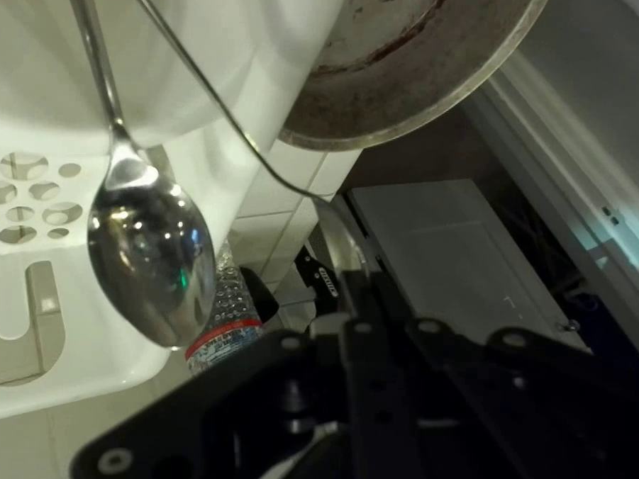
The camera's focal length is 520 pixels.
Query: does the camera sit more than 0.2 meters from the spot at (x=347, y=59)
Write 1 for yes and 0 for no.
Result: 1
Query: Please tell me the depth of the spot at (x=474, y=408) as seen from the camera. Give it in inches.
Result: That's 3.7 inches.
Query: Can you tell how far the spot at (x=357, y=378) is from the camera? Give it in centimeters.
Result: It's roughly 10.0 centimeters from the lens.
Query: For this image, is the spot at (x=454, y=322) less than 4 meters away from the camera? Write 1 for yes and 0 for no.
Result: 1
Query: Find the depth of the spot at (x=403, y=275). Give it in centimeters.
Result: 237.6 centimeters, roughly.
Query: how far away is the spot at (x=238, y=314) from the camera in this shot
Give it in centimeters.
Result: Maybe 39.3 centimeters.
